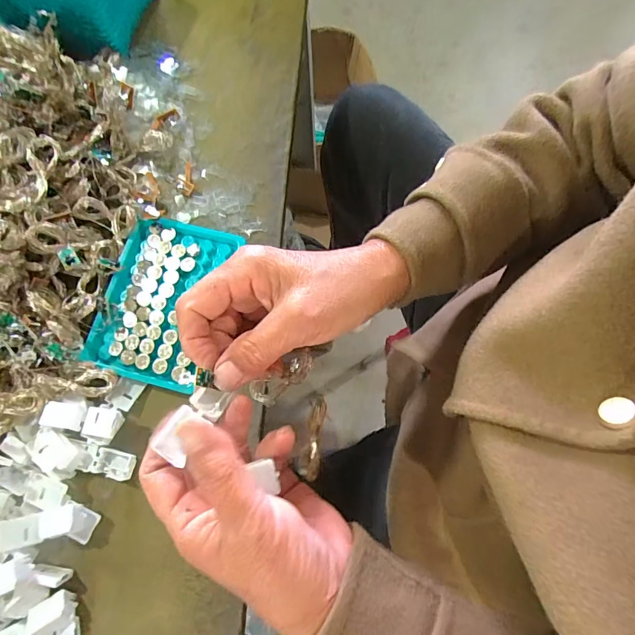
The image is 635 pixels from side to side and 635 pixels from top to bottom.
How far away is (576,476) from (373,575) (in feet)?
0.353

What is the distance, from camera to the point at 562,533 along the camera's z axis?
0.555 ft

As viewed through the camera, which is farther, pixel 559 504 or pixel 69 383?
pixel 69 383

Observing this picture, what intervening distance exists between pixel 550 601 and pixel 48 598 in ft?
0.974

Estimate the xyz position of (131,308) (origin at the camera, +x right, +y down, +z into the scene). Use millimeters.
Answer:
(-144, -7, 322)

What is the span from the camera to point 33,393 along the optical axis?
0.292 metres

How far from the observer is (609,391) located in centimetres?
18.9

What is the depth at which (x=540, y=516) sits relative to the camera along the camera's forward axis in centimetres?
17.8

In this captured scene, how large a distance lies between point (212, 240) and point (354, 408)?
73.7 cm

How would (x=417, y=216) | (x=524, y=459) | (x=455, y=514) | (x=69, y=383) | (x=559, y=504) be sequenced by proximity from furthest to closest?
(x=455, y=514)
(x=69, y=383)
(x=417, y=216)
(x=524, y=459)
(x=559, y=504)

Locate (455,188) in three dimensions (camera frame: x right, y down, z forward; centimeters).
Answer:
(8.5, -7.9, 25.7)

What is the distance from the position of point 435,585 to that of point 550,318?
0.497 feet

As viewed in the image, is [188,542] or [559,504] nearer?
[559,504]

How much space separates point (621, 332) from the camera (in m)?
0.180

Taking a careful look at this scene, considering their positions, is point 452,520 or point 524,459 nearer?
point 524,459

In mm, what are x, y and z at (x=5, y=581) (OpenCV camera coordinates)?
(-197, 167, 263)

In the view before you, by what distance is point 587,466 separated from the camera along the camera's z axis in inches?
7.12

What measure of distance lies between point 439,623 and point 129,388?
0.251m

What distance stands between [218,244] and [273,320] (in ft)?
0.483

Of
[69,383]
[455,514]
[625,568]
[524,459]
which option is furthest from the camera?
[455,514]

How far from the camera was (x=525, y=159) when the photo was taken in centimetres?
27.5

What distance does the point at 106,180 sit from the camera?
34.9cm

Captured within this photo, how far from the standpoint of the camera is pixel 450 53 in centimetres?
129.5
